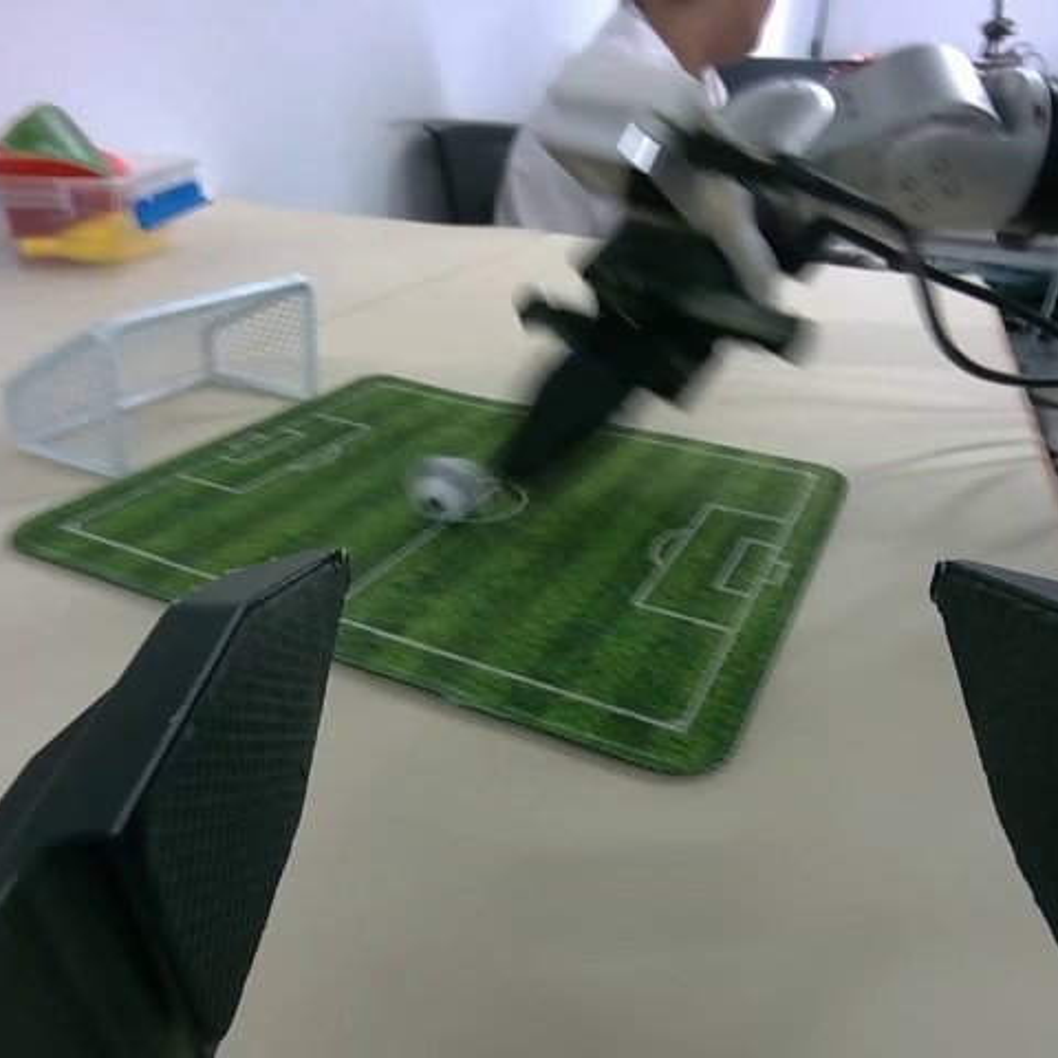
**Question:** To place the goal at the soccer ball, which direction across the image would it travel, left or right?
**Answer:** right

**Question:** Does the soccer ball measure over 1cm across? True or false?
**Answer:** true

